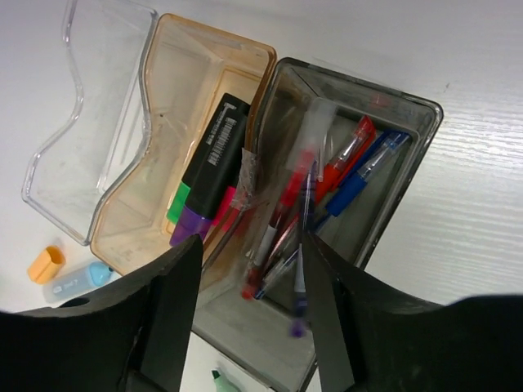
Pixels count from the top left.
Operator: Is the orange cap at (46, 265) small enough across to fit a 1cm opening? Yes or no?
Robot: no
Operator: camera to the green marker at (221, 379) distance pls
Measure in cm.
Robot: 25.4
Operator: how long is the orange cap at (46, 265) actually, not in the image
Measure in cm.
Robot: 4.1
Operator: For my depth test, please say which of the orange cap at (46, 265) and the green cap at (178, 202) is the farther object.
Robot: orange cap
